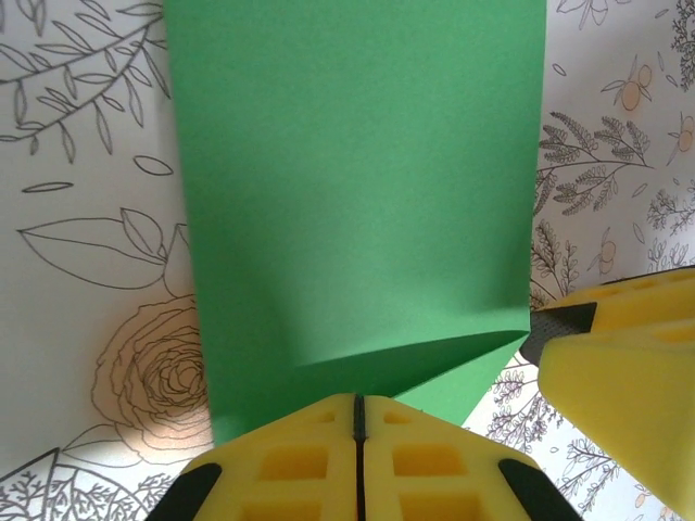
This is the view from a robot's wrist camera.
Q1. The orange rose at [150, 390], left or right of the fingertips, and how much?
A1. Left 47 mm

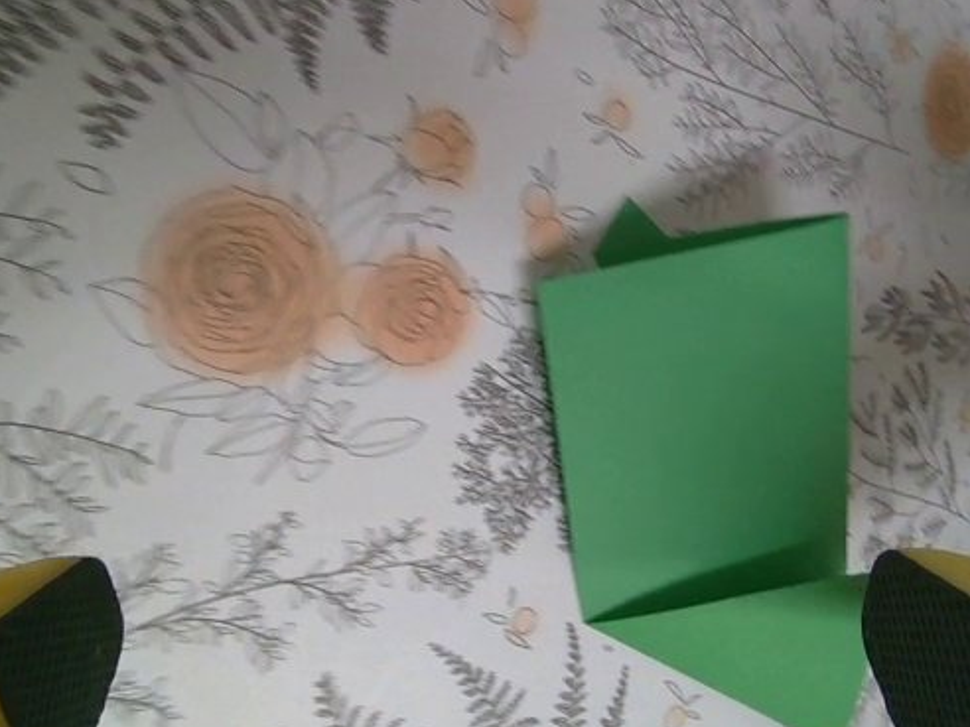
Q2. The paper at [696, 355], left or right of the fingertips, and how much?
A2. Right 59 mm

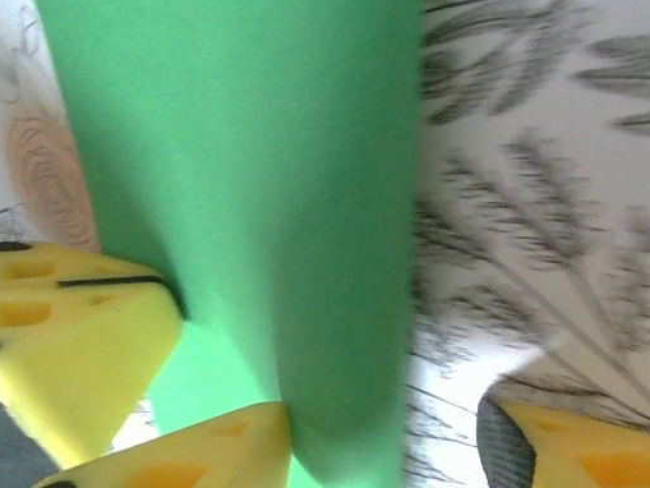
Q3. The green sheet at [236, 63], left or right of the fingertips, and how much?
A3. Left 27 mm

